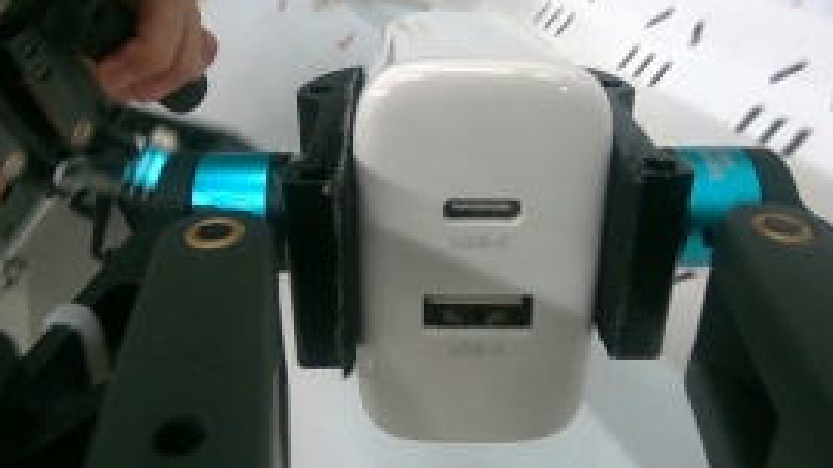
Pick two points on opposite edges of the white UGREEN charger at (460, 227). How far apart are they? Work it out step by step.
Real span ≈ 3.2 cm
Opposite edges: (360, 227), (599, 227)
Apparent span = 599 - 360 = 239 px
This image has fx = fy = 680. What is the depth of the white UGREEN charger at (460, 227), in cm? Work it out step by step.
Depth = focal length * real span / apparent span = 680 * 3.2 / 239 = 9.1 cm
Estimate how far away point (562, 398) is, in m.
0.098
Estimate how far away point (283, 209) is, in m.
0.087
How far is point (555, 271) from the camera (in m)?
0.093
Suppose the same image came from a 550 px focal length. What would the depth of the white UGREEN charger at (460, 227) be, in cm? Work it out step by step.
Depth = focal length * real span / apparent span = 550 * 3.2 / 239 = 7.4 cm
